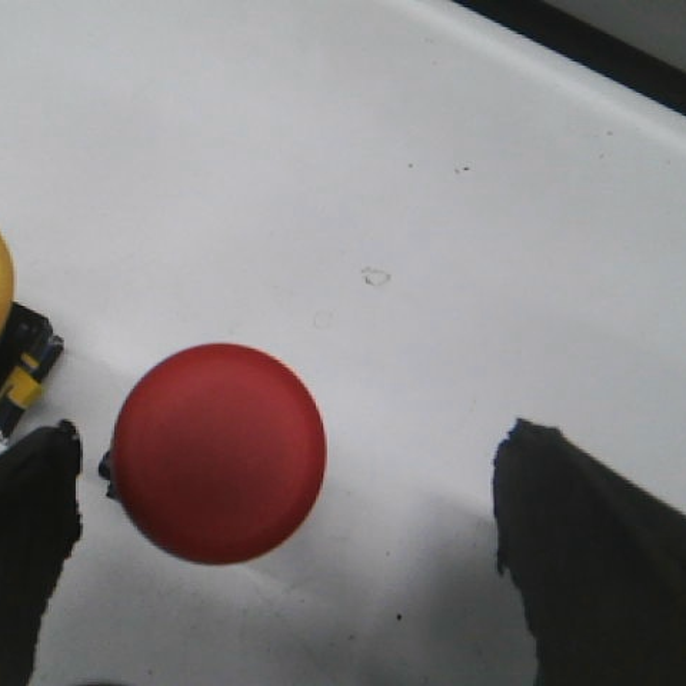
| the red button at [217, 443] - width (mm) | 38 |
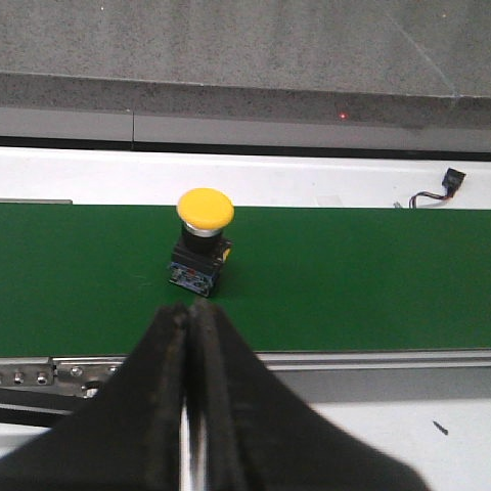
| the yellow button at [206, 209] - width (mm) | 38 |
